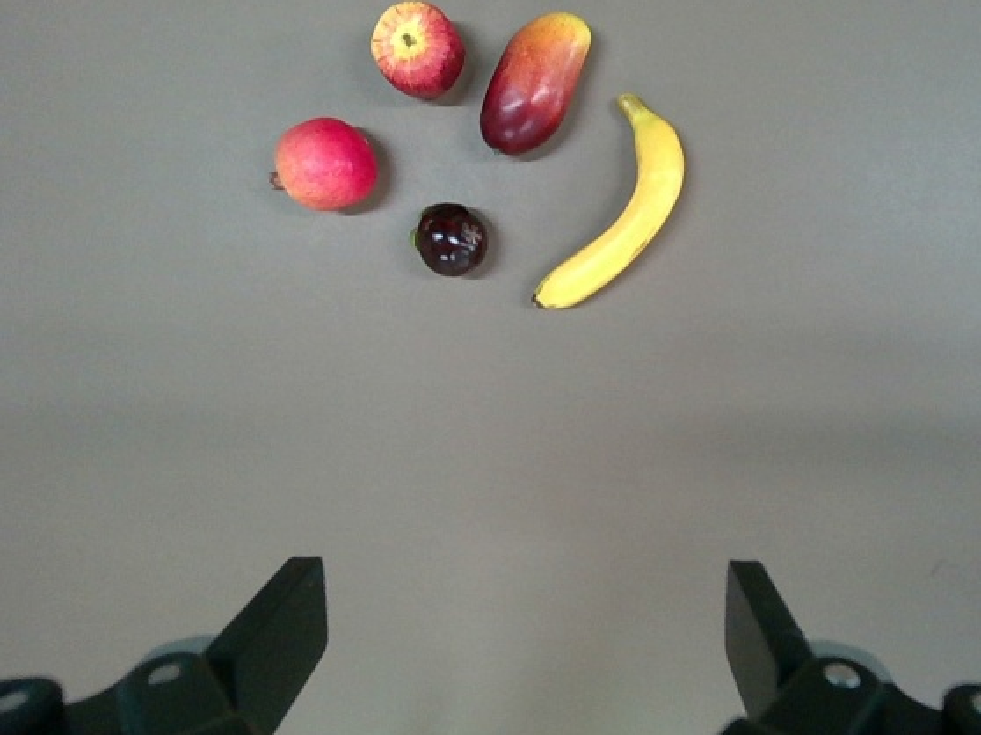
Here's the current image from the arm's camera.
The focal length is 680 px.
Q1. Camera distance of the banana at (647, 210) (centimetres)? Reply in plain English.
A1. The camera is separated from the banana at (647, 210) by 55.1 cm.

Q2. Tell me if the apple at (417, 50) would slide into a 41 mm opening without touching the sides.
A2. no

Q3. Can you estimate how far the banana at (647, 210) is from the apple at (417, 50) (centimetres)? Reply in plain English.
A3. The banana at (647, 210) lies at a distance from the apple at (417, 50) of about 21.8 cm.

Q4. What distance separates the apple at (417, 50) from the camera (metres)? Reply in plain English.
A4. The range from the camera to the apple at (417, 50) is 0.524 m.

